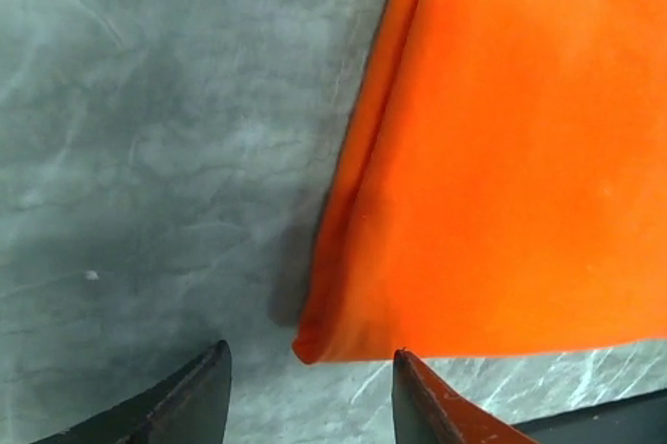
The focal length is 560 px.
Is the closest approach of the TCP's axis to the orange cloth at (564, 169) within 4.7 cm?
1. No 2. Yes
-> 1
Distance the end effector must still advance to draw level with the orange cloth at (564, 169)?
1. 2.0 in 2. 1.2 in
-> 1
